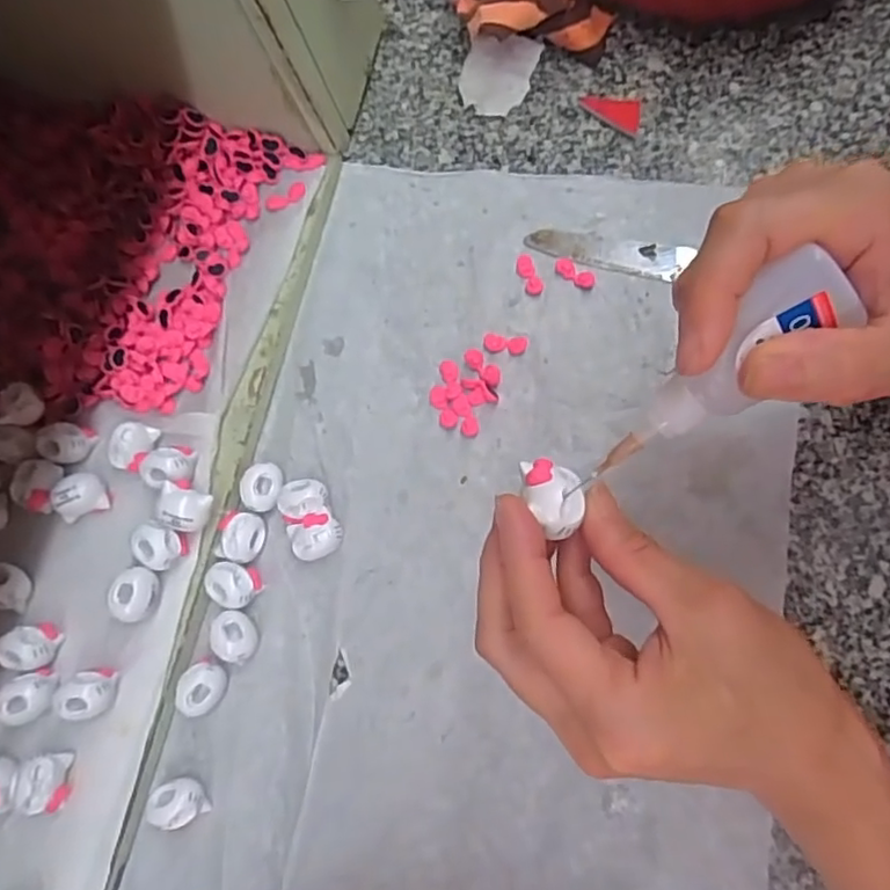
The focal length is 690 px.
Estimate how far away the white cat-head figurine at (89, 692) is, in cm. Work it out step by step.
Edge pixels: (54, 695), (116, 694)
Real size ≈ 3.0 cm
Size in the image = √((116 − 54)² + (695 − 694)²) = 62 px
Depth = focal length × real size / size in the image = 690 × 3.0 / 62 = 33.4 cm
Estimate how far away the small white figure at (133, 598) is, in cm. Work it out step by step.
Edge pixels: (133, 566), (133, 624)
Real size ≈ 2.9 cm
Size in the image = 624 − 566 = 58 px
Depth = focal length × real size / size in the image = 690 × 2.9 / 58 = 34.5 cm
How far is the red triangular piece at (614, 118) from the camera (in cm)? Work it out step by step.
Edge pixels: (579, 104), (641, 108)
Real size ≈ 3.7 cm
Size in the image = √((641 − 579)² + (108 − 104)²) = 62 px
Depth = focal length × real size / size in the image = 690 × 3.7 / 62 = 41.2 cm
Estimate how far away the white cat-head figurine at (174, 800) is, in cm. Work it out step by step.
Edge pixels: (145, 820), (205, 790)
Real size ≈ 3.2 cm
Size in the image = √((205 − 145)² + (820 − 790)²) = 67 px
Depth = focal length × real size / size in the image = 690 × 3.2 / 67 = 33.0 cm
